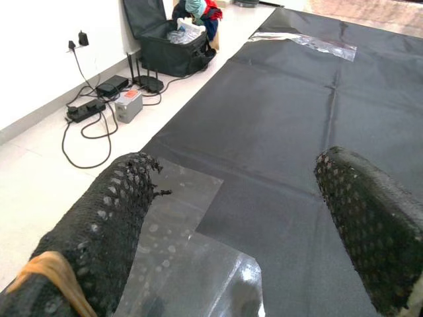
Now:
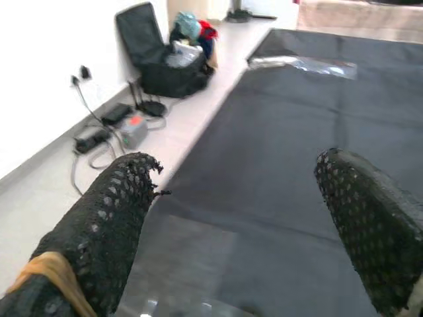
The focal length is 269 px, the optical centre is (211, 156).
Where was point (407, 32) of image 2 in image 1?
[411, 28]
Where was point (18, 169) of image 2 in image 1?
[6, 130]
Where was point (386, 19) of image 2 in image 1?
[392, 14]
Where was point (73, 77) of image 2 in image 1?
[70, 42]
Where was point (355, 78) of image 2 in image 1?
[354, 60]
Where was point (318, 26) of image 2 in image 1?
[324, 14]
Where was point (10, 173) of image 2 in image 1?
out of view
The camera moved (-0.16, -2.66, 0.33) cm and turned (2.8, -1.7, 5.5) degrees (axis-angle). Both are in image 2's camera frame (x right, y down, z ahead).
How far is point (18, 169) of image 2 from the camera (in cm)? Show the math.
Same point in image 1: (6, 130)
Lens distortion: small
With the camera's turn undone = (6, 130) rotated by (-2.8, 1.7, -5.5) degrees = (18, 163)
Shift in y = 163 - 169 = -6 px, too small to triangulate
Depth by eye: about 111.8 cm
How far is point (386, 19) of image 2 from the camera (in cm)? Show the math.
Same point in image 1: (392, 14)
Lens distortion: small
With the camera's turn undone = (392, 14) rotated by (-2.8, 1.7, -5.5) degrees = (385, 11)
Shift in y = 11 - 19 = -8 px, too small to triangulate
Depth by eye: about 83.7 cm
